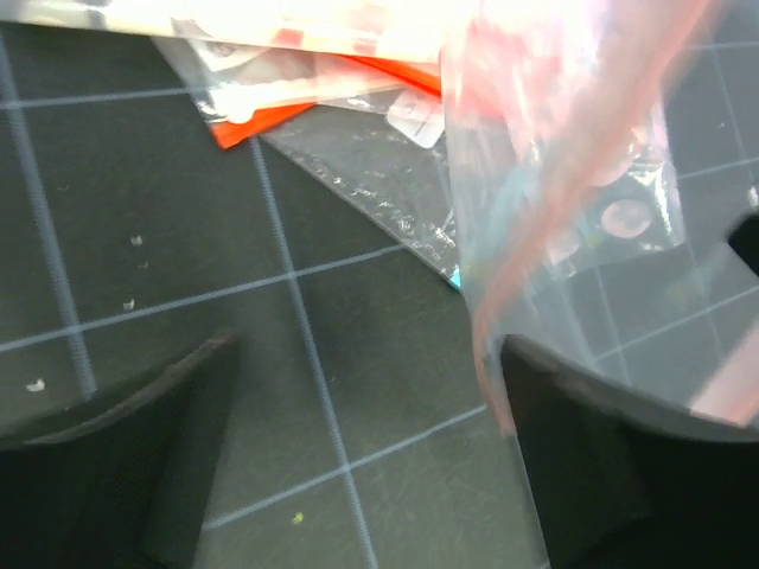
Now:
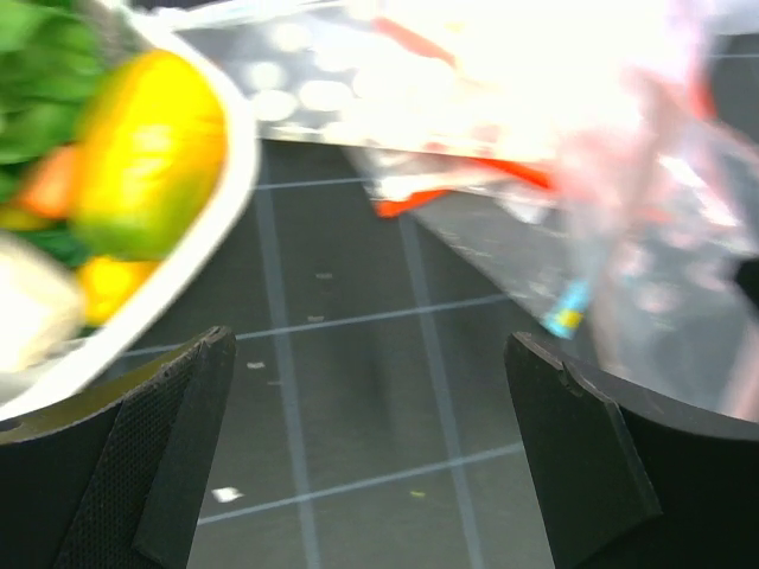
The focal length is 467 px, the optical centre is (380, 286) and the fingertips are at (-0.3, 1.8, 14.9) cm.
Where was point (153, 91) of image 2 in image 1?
out of view
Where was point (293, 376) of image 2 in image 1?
[97, 393]
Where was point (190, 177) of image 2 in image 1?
out of view
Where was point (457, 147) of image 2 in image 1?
[325, 39]
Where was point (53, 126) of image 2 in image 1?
out of view
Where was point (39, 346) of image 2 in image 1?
out of view
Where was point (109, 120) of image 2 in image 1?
out of view
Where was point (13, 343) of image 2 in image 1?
out of view
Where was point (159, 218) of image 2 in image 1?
out of view
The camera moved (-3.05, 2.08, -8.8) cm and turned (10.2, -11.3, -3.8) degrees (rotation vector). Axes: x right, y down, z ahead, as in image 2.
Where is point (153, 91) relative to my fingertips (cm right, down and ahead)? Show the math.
Match in image 1: out of view, so can't triangulate
Estimated depth: about 21.2 cm
Right of the camera: about -10.4 cm
Down from the camera: about -9.0 cm
From the fingertips = (right, down, depth) - fingertips = (-10.4, -9.0, 21.2) - (-0.3, 1.8, 14.9) = (-10.1, -10.8, 6.3) cm
Between the fingers? no
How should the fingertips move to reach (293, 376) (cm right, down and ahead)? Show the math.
Match in image 1: (97, 393)
Lens distortion: small
With the camera's turn undone = (97, 393) rotated by (-10.2, 11.3, 3.8) degrees = (191, 455)
Parallax in x = 191 - 293 = -102 px
Pixels from centre = 191 - 380 = -189 px
Depth = (focal length * move right - pixels from centre * move ahead) / parallax = (467 * (-3.05) - (-189) * (-8.8)) / (-102) = (-1424.35 - 1663.2) / (-102) = -3087.55 / (-102) = 30.3 cm
Right of the camera = (x - centre x) * depth / focal length = (293 - 380) * 30.3 / 467 = -5.6 cm
Down from the camera = (y - centre y) * depth / focal length = (376 - 286) * 30.3 / 467 = 5.8 cm
From the fingertips = (right, down, depth) - fingertips = (-5.6, 5.8, 30.3) - (-0.3, 1.8, 14.9) = (-5.3, 4.0, 15.4) cm
Between the fingers? no
